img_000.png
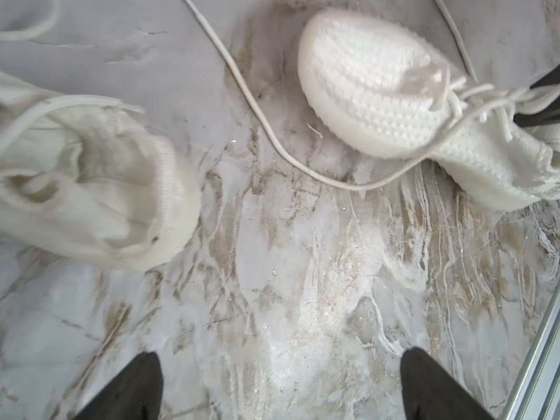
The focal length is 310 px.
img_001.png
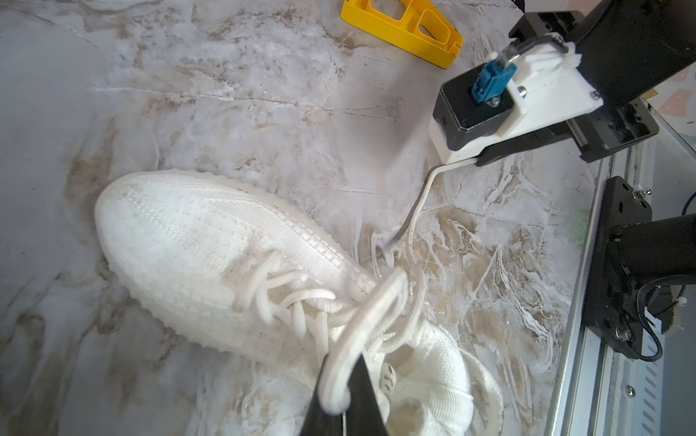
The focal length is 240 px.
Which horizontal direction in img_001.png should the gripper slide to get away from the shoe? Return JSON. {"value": "right"}
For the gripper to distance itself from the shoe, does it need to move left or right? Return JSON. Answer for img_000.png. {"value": "left"}
